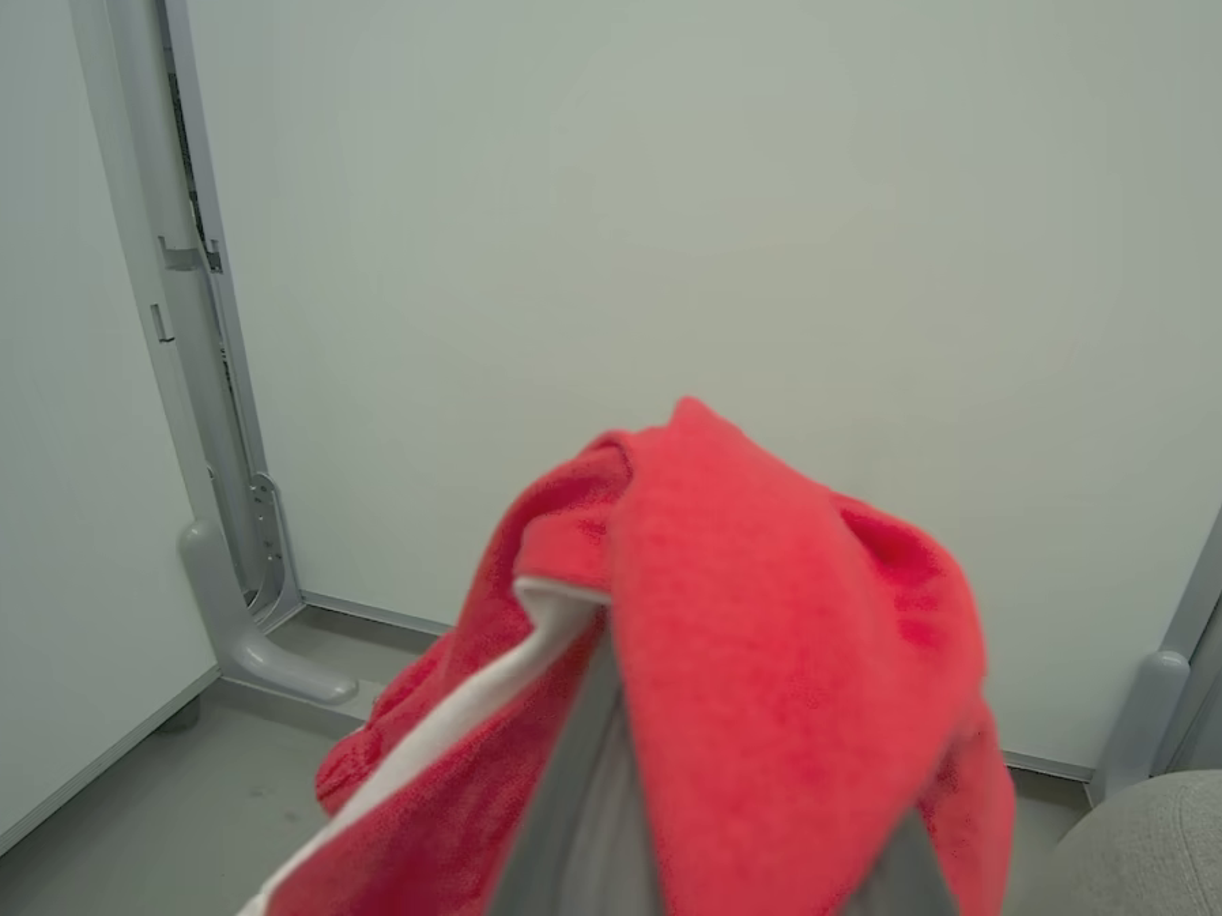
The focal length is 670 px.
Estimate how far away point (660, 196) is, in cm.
55.9
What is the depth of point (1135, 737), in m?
0.625
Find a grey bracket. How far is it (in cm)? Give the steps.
Pixel: (253, 659)
Edges: (179, 551), (308, 699)
Apparent size = √((308 − 179)² + (699 − 551)²) = 196 px
Physical size ≈ 19.9 cm
Depth = focal length × physical size ÷ apparent size = 670 × 19.9 ÷ 196 = 68.0 cm
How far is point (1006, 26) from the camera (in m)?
0.461
